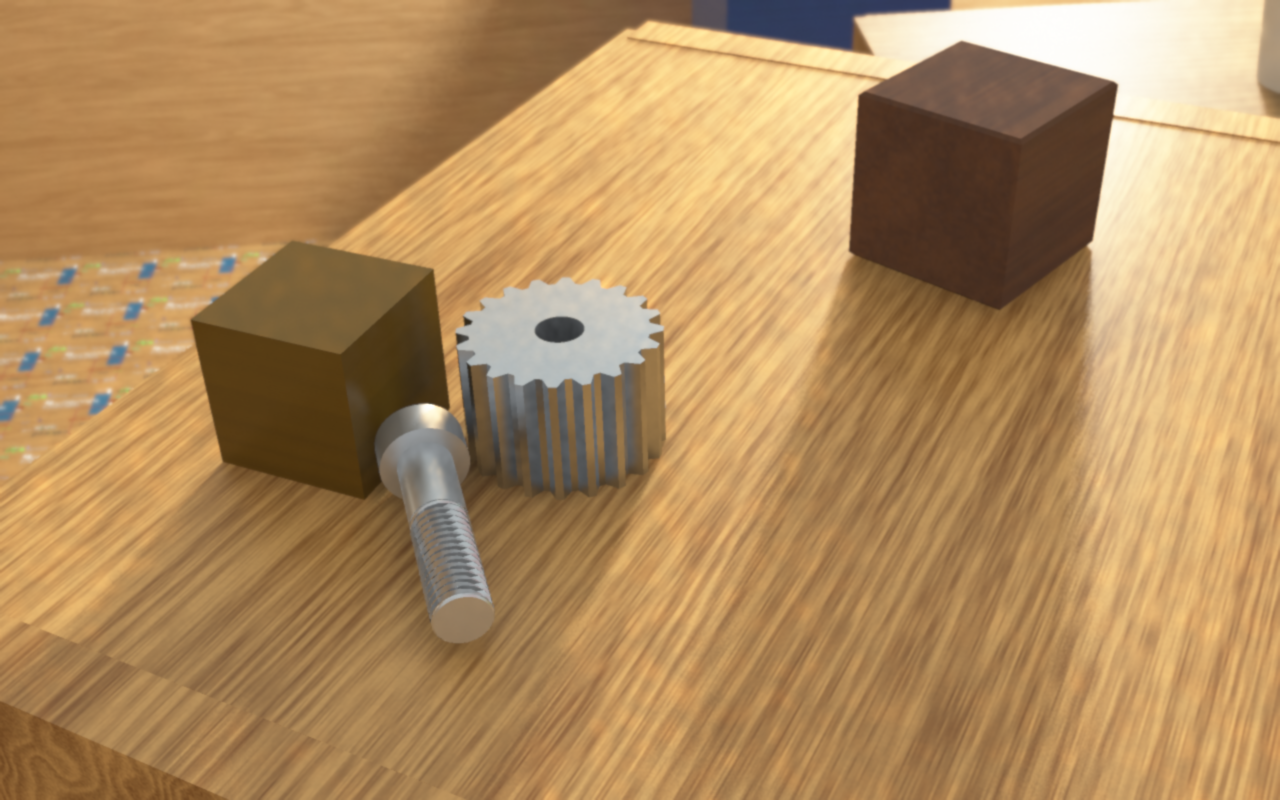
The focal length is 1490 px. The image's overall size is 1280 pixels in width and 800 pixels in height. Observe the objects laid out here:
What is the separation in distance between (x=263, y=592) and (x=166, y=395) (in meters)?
0.066

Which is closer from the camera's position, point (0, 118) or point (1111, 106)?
point (1111, 106)

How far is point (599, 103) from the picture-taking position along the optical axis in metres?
0.401

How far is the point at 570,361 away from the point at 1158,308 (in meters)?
0.131

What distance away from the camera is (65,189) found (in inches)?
116.16

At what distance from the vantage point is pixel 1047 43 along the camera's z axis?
0.892 meters

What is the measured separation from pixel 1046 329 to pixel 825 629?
0.332ft

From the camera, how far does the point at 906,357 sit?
294 mm

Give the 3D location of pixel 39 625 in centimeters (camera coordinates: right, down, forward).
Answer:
(-9.5, 3.6, 23.6)

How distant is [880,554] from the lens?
0.245 metres

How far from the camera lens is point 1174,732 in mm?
212

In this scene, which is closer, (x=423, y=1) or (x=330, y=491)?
(x=330, y=491)

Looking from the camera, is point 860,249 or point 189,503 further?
point 860,249

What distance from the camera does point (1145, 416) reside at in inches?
10.84

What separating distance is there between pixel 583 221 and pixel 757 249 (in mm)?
42

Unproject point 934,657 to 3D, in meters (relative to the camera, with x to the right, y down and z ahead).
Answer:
(0.044, 0.039, 0.225)

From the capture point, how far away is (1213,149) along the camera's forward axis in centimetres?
36.8
